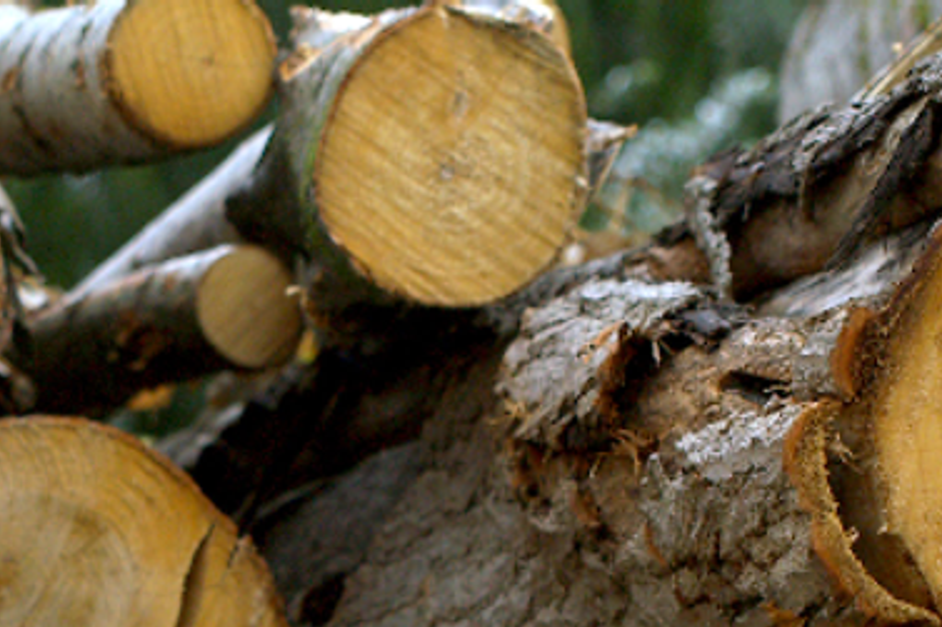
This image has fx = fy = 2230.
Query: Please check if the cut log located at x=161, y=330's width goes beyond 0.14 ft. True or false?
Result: true
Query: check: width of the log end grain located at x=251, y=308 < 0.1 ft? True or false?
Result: false
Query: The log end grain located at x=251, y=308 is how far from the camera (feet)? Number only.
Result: 5.7
